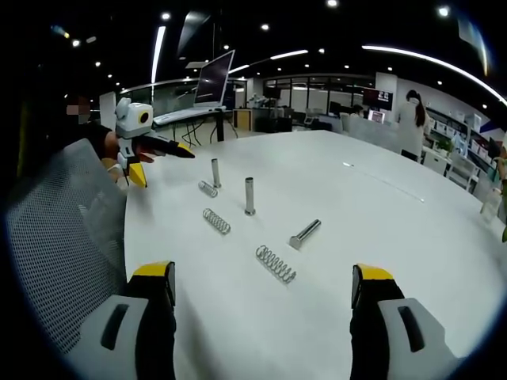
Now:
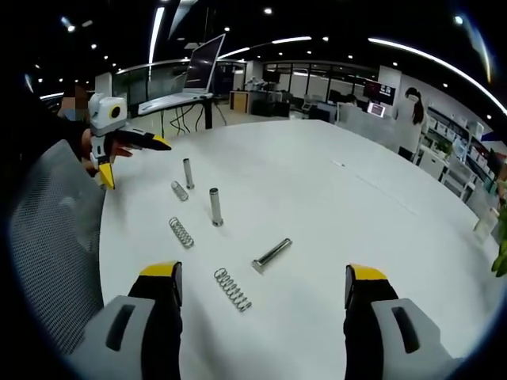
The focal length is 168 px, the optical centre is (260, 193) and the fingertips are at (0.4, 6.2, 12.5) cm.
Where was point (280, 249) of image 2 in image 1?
[313, 228]
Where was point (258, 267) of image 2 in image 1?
[296, 243]
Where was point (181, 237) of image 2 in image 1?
[216, 225]
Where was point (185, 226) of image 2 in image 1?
[220, 215]
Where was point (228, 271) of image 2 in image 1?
[269, 248]
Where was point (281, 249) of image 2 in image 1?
[314, 228]
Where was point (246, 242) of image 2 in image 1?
[280, 226]
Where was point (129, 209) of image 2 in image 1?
[155, 207]
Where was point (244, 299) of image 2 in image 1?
[288, 271]
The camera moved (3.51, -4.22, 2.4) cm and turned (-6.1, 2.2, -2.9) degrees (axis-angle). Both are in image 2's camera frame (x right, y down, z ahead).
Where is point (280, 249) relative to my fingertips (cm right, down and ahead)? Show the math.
Match in image 1: (313, 228)
Lens distortion: small
Without the rotation = (313, 228) rotated by (6.1, -2.2, 2.9) degrees = (304, 212)
Shift in y = 212 - 249 = -37 px
Pixels from centre = 212 - 193 = 19 px
Depth = (focal length × move down - pixels from centre × move ahead) / shift = (168 × (-4.22) - 19 × 2.4) / (-37) = (-708.96 - 45.6) / (-37) = -754.56 / (-37) = 20.4 cm
Right of the camera ≈ 2.5 cm
Down from the camera ≈ 7.2 cm
From the fingertips = (right, down, depth) - fingertips = (2.5, 7.2, 20.4) - (0.4, 6.2, 12.5) = (2.1, 1.0, 7.9) cm
If I closed now, would that point be between the fingertips? no
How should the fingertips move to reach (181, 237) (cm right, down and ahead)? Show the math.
Match in image 1: (216, 225)
Lens distortion: too large to triangulate
Depth ≈ 20.4 cm
Right of the camera ≈ -10.7 cm
Down from the camera ≈ 6.0 cm
From the fingertips = (right, down, depth) - fingertips = (-10.7, 6.0, 20.4) - (0.4, 6.2, 12.5) = (-11.1, -0.2, 7.9) cm
If I closed now, would that point be between the fingertips? no
